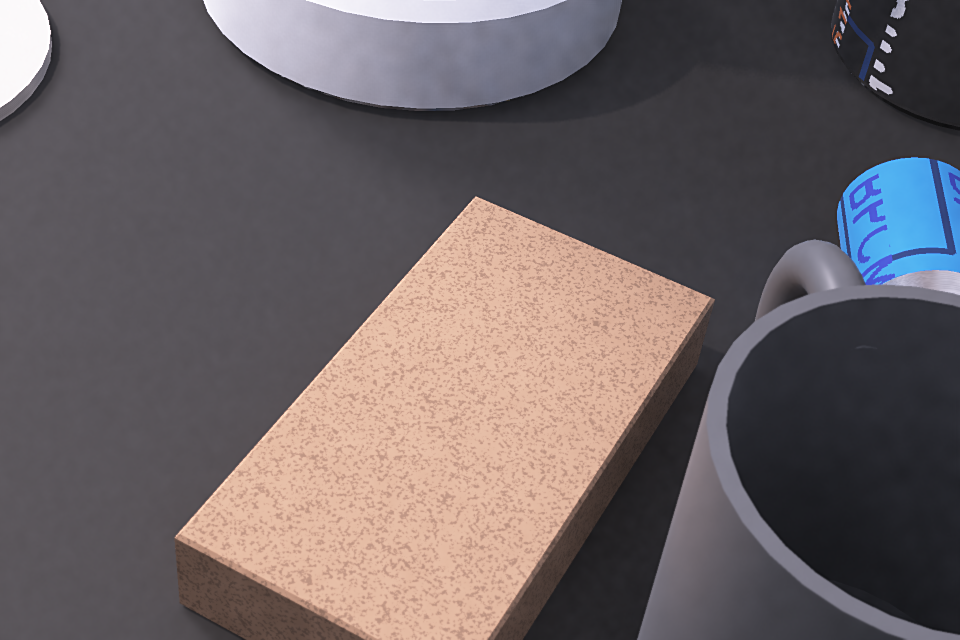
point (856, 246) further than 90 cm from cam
no
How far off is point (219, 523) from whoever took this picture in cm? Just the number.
29.0
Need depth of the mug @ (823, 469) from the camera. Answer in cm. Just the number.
29.3
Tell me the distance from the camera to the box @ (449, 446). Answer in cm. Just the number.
30.8
